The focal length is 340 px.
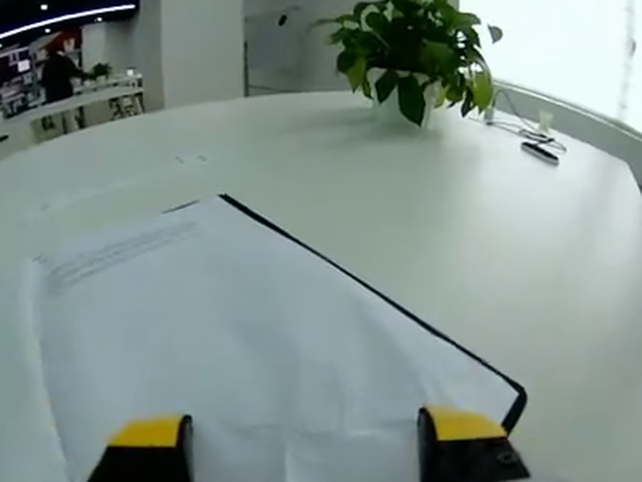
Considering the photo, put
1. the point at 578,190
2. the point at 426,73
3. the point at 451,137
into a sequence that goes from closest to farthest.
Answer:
the point at 578,190
the point at 426,73
the point at 451,137

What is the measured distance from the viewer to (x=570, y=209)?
0.393m

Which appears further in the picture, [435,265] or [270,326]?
[435,265]

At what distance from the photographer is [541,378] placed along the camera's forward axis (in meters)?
0.157

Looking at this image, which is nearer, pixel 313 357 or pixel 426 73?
pixel 313 357

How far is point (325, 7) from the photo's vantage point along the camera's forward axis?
247.9 cm

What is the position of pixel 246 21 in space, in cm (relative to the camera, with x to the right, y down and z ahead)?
(-76.5, -236.9, 301.7)

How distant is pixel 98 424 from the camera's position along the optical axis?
0.353 feet

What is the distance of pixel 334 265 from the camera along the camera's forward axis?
24.2cm

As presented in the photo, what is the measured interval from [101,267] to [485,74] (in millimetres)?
767

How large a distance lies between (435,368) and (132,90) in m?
2.511

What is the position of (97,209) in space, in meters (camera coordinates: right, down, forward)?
(-0.241, -0.037, 0.307)

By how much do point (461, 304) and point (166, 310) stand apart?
0.187 metres

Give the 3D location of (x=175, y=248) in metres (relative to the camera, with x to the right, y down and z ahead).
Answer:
(-0.105, 0.004, 0.230)

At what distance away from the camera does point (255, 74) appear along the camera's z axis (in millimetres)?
3214

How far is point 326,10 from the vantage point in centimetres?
248.6

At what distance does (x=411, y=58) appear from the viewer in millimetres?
583

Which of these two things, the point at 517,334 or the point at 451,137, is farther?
the point at 451,137

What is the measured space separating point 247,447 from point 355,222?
0.722 feet

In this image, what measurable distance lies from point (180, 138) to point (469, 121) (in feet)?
2.730

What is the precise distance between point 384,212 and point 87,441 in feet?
0.969

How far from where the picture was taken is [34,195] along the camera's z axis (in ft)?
1.145

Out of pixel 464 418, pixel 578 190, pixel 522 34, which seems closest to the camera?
pixel 464 418
